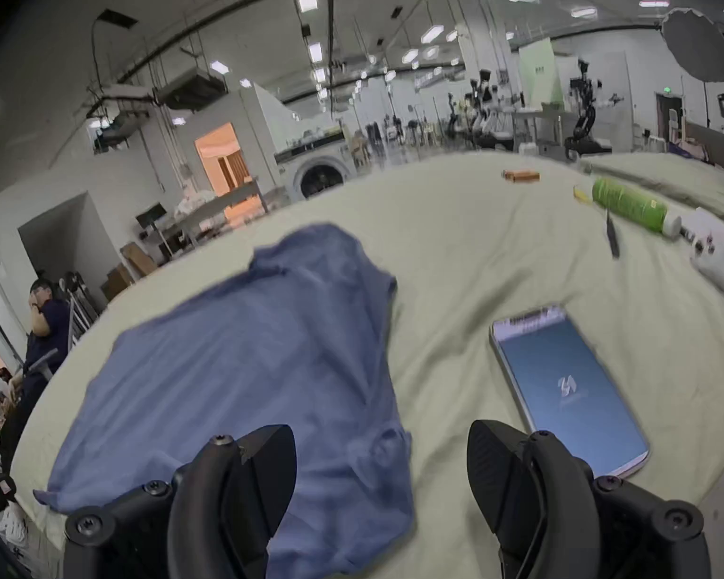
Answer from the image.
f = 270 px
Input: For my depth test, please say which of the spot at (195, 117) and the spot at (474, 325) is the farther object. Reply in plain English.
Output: The spot at (195, 117) sits farther back.
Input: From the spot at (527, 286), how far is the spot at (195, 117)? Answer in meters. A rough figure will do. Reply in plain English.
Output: Roughly 8.03 m in a straight line.
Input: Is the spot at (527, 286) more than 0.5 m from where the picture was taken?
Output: No
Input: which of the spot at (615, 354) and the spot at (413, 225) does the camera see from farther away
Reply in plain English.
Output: The spot at (413, 225) is farther.
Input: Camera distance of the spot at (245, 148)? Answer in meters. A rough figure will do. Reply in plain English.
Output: Roughly 5.90 m from the viewpoint.
